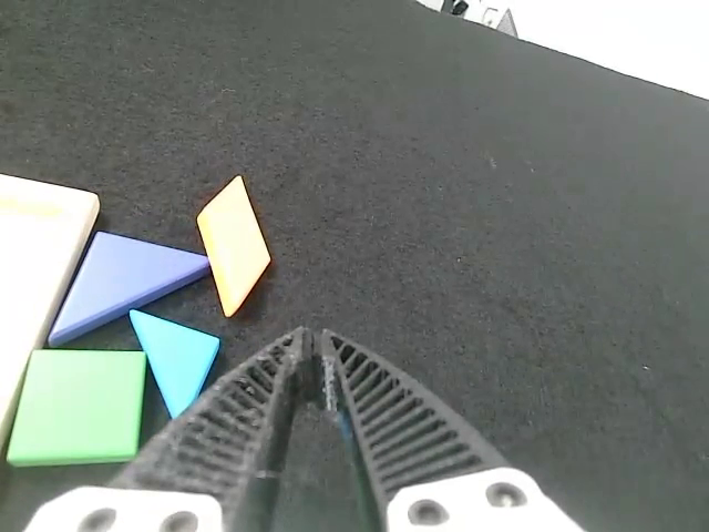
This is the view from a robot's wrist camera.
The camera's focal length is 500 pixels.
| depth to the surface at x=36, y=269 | 0.18 m |
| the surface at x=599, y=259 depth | 0.28 m |
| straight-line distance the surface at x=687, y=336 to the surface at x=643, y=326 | 0.03 m |
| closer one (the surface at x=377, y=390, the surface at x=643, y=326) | the surface at x=377, y=390 |
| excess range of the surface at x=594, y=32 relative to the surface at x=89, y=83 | 0.35 m |
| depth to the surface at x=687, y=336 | 0.27 m |
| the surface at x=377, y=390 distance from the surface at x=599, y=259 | 0.22 m |
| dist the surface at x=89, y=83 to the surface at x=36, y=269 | 0.10 m |
